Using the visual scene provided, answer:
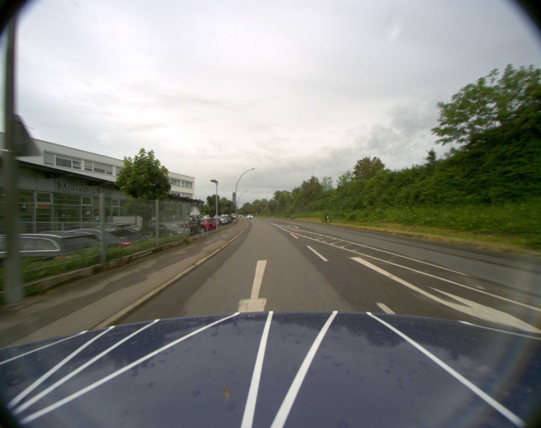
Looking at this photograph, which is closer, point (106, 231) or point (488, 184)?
point (106, 231)

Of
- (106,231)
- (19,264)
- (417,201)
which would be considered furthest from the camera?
(417,201)

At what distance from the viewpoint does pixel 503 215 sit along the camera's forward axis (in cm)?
864

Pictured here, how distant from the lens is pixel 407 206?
15846 mm

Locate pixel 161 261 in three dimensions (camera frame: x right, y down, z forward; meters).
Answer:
(-3.93, 1.62, 6.74)

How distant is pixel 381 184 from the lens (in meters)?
20.4

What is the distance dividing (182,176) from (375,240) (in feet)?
143

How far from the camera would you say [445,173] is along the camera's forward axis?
13678 mm

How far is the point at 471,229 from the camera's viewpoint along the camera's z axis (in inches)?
372

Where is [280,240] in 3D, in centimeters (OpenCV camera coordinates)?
(57, 156, 1244)

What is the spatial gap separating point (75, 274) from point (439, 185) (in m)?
18.7

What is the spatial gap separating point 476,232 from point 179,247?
47.8 ft

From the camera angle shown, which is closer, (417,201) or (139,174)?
(139,174)

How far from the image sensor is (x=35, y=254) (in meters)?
3.75

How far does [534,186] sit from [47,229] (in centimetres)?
1733

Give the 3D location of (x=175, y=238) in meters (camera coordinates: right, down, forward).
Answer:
(-5.01, 1.19, 9.93)

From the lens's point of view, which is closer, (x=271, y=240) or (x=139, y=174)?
(x=139, y=174)

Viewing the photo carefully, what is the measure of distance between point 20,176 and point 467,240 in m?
26.6

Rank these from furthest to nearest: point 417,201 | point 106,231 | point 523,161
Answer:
point 417,201 → point 523,161 → point 106,231

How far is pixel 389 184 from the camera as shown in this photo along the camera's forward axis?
1930 centimetres

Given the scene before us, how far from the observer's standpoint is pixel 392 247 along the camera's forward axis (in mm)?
9007

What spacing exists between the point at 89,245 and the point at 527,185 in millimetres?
17198

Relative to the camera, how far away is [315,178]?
46.3m
